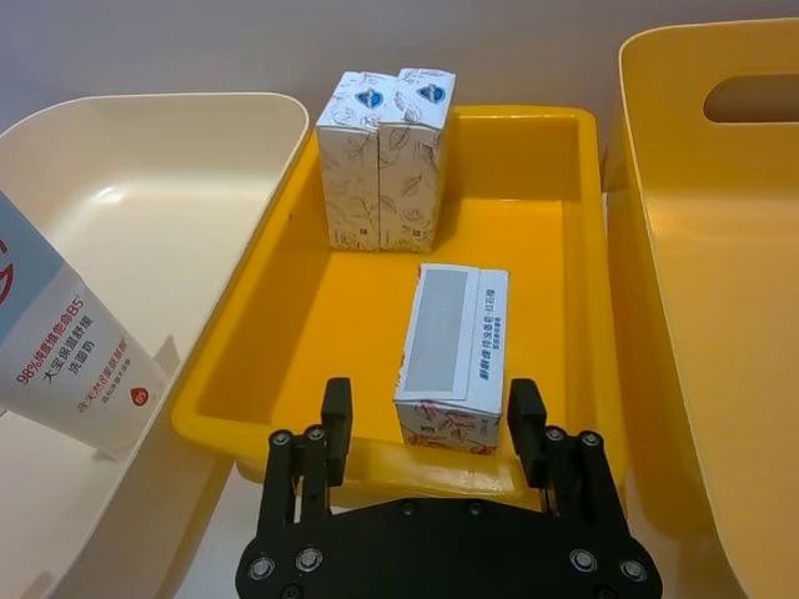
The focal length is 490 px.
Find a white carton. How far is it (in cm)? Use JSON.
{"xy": [447, 396], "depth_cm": 15.7}
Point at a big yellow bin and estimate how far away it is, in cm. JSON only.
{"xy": [703, 162], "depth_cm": 31.6}
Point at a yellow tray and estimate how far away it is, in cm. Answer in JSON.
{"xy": [308, 312], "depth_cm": 31.3}
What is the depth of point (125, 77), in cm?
37.1
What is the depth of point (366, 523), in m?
0.115
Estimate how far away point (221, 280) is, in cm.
35.1
